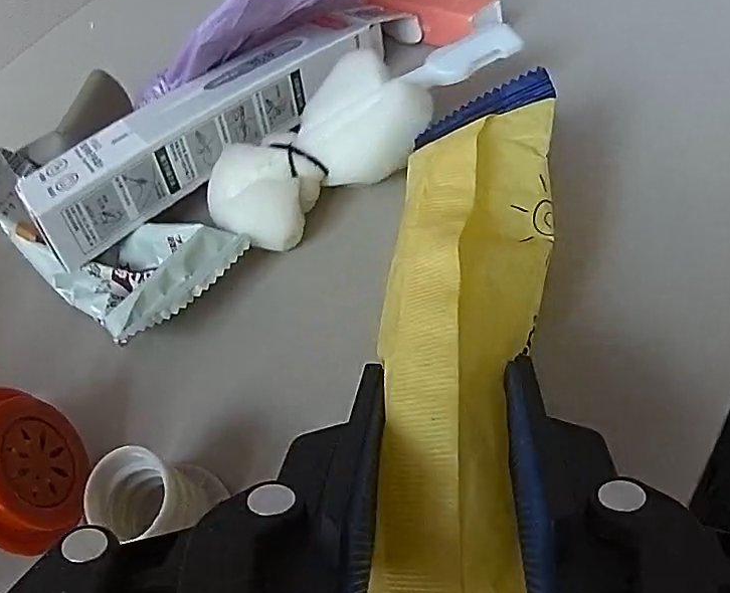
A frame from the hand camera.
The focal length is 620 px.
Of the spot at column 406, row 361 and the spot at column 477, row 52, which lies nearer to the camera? the spot at column 406, row 361
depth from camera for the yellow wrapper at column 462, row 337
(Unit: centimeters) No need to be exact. ~11 cm
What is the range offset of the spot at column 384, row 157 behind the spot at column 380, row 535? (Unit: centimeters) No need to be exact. ~9 cm
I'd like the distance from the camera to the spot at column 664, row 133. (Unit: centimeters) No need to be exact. ~18 cm
